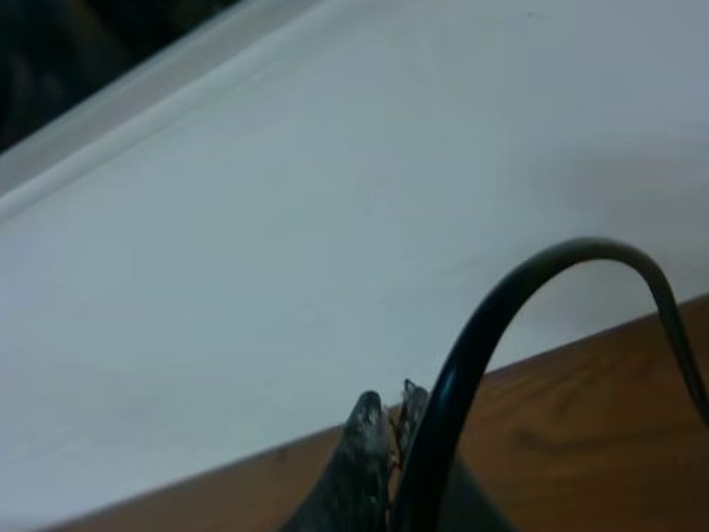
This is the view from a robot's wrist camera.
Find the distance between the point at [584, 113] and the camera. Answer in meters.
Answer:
0.298 m.
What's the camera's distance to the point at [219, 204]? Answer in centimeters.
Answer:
33.3 cm.
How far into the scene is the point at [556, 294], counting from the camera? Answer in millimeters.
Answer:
411 mm.
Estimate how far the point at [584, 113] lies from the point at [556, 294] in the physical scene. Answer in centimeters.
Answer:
17.0 cm.
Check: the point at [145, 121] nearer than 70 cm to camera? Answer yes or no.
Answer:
Yes.
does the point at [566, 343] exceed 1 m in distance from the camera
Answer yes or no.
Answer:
No.
